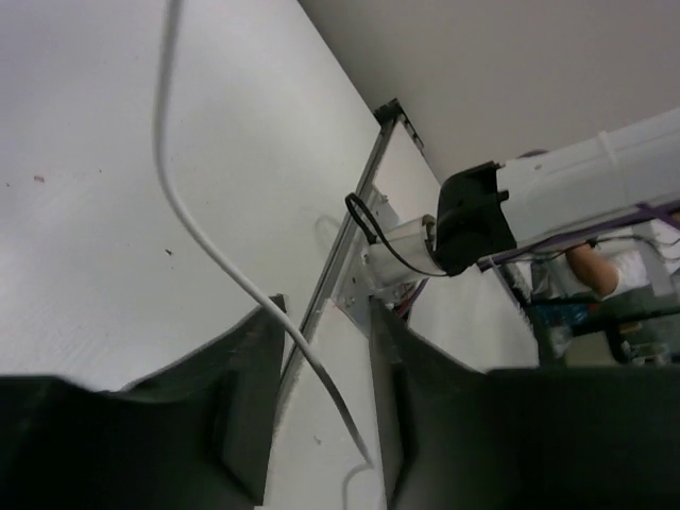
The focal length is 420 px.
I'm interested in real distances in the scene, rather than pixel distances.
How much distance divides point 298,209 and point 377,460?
249 mm

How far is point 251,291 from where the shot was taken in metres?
0.32

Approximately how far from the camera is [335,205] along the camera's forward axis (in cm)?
46.9

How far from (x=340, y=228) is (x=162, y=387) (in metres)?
0.40

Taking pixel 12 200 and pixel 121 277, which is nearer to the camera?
pixel 12 200

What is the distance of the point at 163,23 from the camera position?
0.34 meters

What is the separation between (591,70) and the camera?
1.983 feet

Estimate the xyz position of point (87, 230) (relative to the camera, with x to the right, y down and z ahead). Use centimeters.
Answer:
(-15.2, -1.5, 24.5)

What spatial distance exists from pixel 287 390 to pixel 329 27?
1.886ft

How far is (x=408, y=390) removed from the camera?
6.6 cm

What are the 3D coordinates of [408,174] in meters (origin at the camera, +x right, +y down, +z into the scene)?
(0.101, -0.126, 0.649)

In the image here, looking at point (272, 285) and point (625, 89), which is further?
point (625, 89)

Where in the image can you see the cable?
(177, 204)

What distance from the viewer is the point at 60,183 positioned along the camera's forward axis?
0.24 meters

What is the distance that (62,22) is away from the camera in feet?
0.89

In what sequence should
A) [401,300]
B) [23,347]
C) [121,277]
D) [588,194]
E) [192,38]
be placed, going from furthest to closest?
[401,300] → [192,38] → [588,194] → [121,277] → [23,347]

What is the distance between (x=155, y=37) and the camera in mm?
332

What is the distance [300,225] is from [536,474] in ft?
1.26
